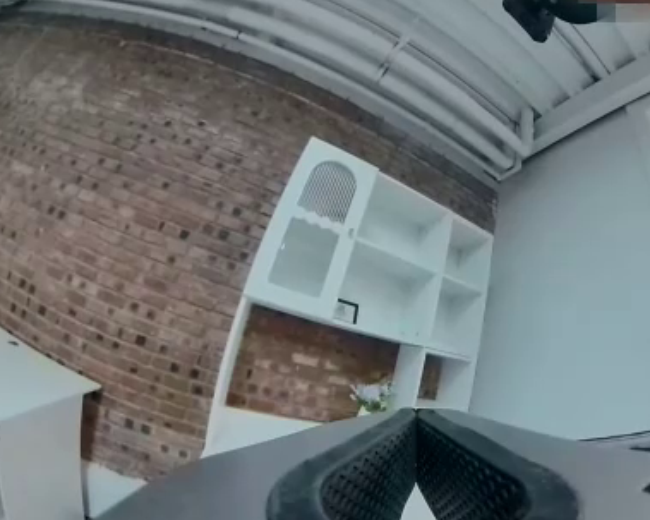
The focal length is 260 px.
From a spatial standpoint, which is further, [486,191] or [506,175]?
[486,191]

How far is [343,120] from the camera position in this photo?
4.765 feet

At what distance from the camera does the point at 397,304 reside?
1196 mm

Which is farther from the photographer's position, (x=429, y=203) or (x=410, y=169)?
(x=410, y=169)

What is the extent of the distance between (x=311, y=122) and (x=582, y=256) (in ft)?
5.27

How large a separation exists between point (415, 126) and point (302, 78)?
758 mm

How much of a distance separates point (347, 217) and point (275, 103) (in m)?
0.89

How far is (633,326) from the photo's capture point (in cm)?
51.8

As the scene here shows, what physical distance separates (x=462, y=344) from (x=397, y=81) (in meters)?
1.41

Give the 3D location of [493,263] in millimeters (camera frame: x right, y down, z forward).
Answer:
(1103, 9, 1469)

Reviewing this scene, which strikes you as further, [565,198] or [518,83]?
[518,83]

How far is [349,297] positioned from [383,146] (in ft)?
3.08

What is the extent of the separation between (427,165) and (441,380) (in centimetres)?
130.5

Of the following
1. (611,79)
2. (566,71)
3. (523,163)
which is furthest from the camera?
(523,163)

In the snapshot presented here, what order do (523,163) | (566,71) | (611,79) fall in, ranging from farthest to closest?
1. (523,163)
2. (566,71)
3. (611,79)

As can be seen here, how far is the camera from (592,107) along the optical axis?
2.720ft

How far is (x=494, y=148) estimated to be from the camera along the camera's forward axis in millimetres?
1288

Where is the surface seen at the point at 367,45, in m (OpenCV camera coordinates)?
(0.133, -1.045, 1.075)

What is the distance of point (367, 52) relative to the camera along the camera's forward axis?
3.964 feet

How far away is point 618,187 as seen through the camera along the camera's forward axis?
0.72 metres

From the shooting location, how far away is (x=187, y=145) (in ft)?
4.00

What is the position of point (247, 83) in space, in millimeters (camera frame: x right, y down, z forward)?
(-480, -972, 1367)

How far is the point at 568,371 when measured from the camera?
742 millimetres
